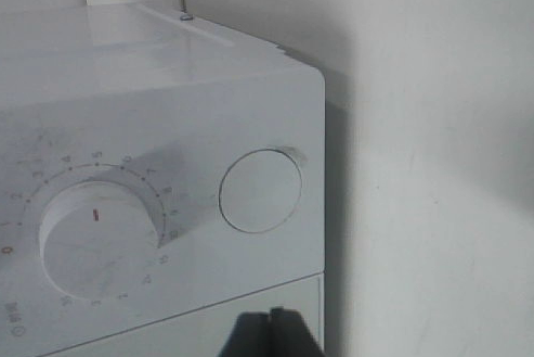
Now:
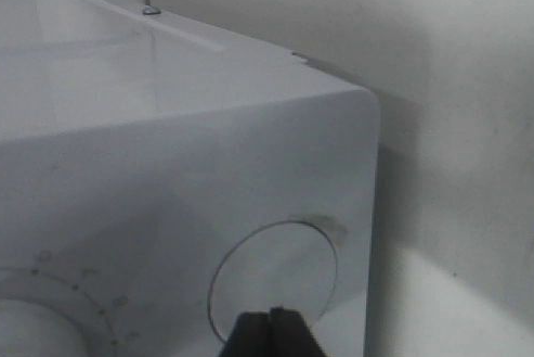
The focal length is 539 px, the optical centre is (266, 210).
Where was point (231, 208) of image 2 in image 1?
[231, 138]
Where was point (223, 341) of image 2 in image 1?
[228, 223]
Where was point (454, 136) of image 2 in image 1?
[373, 97]
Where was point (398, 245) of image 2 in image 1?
[348, 175]
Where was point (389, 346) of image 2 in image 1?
[347, 248]
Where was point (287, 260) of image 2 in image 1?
[268, 174]
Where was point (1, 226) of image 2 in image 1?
[107, 140]
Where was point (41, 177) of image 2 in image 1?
[127, 114]
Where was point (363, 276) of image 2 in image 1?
[320, 189]
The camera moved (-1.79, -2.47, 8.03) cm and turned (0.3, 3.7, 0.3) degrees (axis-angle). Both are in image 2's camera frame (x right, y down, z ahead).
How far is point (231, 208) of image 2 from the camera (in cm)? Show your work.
Match in image 1: (231, 138)
Lens distortion: small
With the camera's turn undone = (231, 138) rotated by (-0.3, -3.7, -0.3) degrees = (196, 141)
Parallax in y = 141 − 208 = -67 px
Pixels from centre = 141 − 210 = -69 px
Depth = (focal length × move down − pixels from centre × move ahead) / parallax = (539 × (-2.47) − (-69) × 8.03) / (-67) = (-1331.33 − (-554.07)) / (-67) = -777.26 / (-67) = 11.6 cm
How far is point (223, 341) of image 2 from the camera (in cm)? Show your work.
Match in image 1: (228, 223)
Lens distortion: small
With the camera's turn undone = (228, 223) rotated by (-0.3, -3.7, -0.3) degrees = (193, 226)
Parallax in y = 226 − 341 = -115 px
Pixels from centre = 226 − 210 = 16 px
Depth = (focal length × move down − pixels from centre × move ahead) / parallax = (539 × (-2.47) − 16 × 8.03) / (-115) = (-1331.33 − 128.48) / (-115) = -1459.81 / (-115) = 12.7 cm
